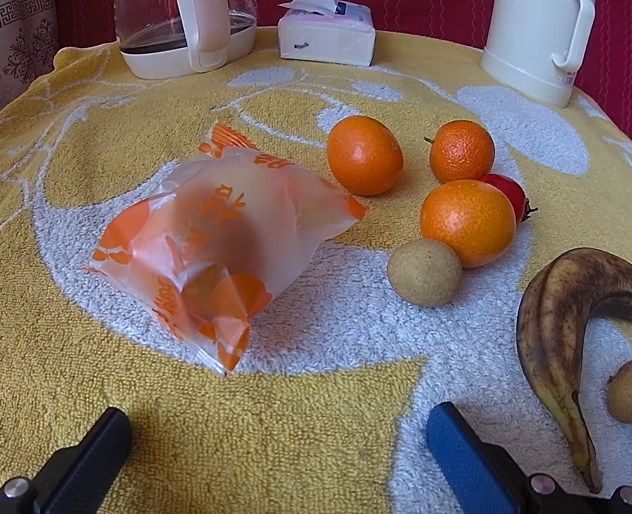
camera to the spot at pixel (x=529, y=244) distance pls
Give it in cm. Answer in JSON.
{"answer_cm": 16.7}
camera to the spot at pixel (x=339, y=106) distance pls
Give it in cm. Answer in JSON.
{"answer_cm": 23.8}
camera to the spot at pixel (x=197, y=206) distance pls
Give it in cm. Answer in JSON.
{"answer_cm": 10.1}
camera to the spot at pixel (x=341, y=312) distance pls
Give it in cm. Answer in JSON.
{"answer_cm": 13.3}
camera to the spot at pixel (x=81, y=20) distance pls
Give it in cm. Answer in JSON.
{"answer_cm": 59.7}
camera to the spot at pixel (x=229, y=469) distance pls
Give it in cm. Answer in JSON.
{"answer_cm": 9.1}
